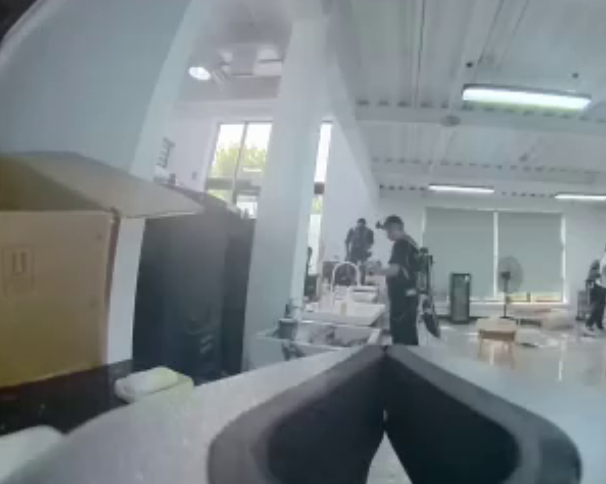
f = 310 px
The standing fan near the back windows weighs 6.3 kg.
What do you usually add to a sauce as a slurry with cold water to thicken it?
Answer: Cornstarch
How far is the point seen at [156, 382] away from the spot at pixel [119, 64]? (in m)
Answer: Roughly 1.01 m.
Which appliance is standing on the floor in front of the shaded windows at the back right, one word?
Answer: Fan
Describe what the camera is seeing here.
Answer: A wide-angle view past dark gripper jaws into a bright white room where a few people stand, one in a dark cap by a counter with a faucet, with an open box on the left.
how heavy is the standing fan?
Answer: The standing fan weighs 6.3 kg.
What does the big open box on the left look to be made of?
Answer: Brown cardboard
